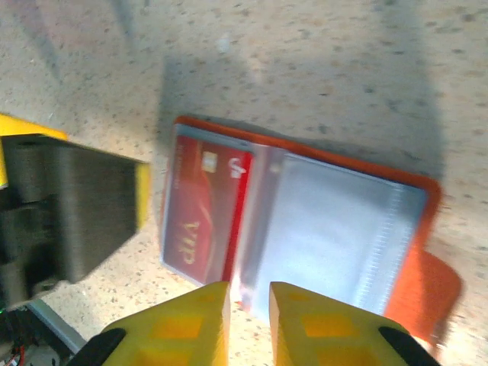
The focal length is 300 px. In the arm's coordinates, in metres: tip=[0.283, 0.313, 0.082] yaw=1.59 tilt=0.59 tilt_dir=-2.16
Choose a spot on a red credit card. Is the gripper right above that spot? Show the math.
Red credit card: pixel (202, 217)
Where the gripper would land: (308, 241)
Gap right in the picture ≈ -0.064 m
Gap up in the picture ≈ 0.005 m
Picture right, in the arm's axes = (cos(yaw), sin(yaw)) = (cos(1.59), sin(1.59)) = (-0.019, 1.000)
Picture up, in the arm's axes = (-sin(yaw), cos(yaw)) = (-1.000, -0.019)
Move = gap right · picture right + gap up · picture up = -0.064 · (-0.019, 1.000) + 0.005 · (-1.000, -0.019) = (-0.004, -0.064) m
Goal = tip + move = (0.283, 0.313) + (-0.004, -0.064) = (0.279, 0.249) m
Length of the move = √((-0.004)² + (-0.064)²) = 0.064 m
Lined up (within 0.02 m)? 0.064 ≥ 0.02, so no
